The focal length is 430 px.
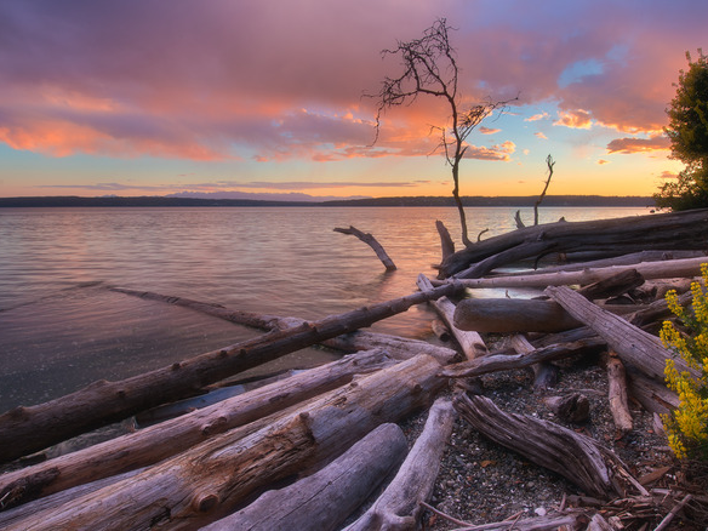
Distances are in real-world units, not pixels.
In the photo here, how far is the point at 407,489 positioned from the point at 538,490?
3.36 feet

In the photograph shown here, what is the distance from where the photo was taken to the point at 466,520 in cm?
297

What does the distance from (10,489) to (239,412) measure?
175 cm

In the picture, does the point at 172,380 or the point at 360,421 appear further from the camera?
the point at 172,380

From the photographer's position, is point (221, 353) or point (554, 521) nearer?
point (554, 521)

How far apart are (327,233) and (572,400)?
38827mm

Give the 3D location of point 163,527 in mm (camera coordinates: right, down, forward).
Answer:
(-1139, 1590, 2763)

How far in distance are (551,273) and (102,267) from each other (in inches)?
748

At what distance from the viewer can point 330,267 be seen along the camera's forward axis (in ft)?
64.4

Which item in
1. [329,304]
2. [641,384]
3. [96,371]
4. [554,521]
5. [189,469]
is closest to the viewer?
[554,521]

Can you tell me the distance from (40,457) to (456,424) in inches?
173

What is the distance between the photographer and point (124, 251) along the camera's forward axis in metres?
27.0

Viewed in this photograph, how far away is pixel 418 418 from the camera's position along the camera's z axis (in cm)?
469

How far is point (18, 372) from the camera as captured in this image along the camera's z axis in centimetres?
795

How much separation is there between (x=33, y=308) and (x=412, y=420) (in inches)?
492

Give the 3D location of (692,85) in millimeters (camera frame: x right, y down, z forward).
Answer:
(10203, -5423, 12032)

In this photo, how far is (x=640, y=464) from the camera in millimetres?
3152

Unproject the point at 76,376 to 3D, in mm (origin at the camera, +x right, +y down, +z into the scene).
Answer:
(-4537, 1839, 7713)

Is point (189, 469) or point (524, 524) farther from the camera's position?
point (189, 469)

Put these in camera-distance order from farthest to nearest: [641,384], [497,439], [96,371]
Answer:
[96,371] → [641,384] → [497,439]

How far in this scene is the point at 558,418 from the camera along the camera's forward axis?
4.17m

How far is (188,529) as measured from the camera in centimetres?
284

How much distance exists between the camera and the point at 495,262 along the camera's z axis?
13685 mm
